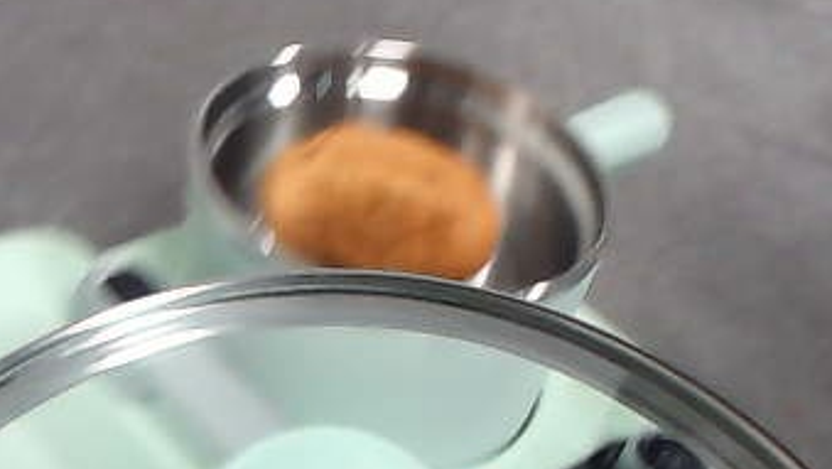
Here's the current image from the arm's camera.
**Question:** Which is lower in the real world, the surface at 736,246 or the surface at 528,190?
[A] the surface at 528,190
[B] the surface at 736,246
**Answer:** B

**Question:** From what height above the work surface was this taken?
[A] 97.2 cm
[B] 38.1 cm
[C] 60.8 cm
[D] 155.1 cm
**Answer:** B

